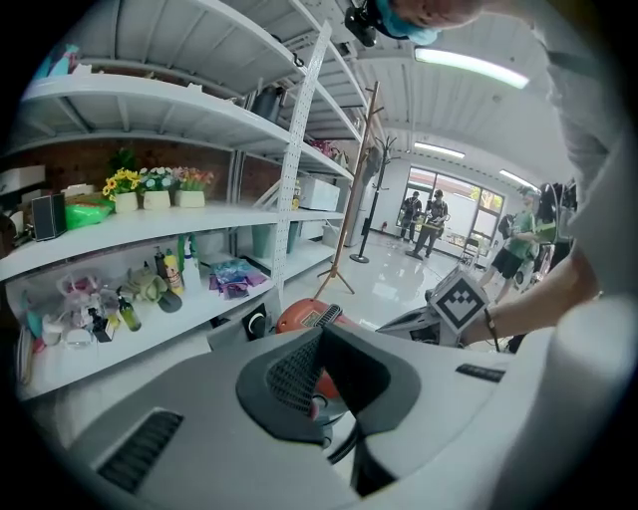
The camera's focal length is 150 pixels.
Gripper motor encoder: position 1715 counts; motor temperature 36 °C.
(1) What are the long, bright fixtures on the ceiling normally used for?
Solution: They are normally used to illuminate the room.
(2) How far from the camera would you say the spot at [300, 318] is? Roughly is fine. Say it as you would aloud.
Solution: thirty-seven centimetres
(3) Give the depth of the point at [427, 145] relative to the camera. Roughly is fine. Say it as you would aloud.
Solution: two hundred fifty-nine centimetres
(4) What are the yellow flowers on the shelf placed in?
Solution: The yellow flowers are in a pale pot.
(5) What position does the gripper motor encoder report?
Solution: The gripper motor encoder reports a position of 1715 counts.
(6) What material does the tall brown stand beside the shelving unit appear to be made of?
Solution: The tall brown stand appears to be made of wood.
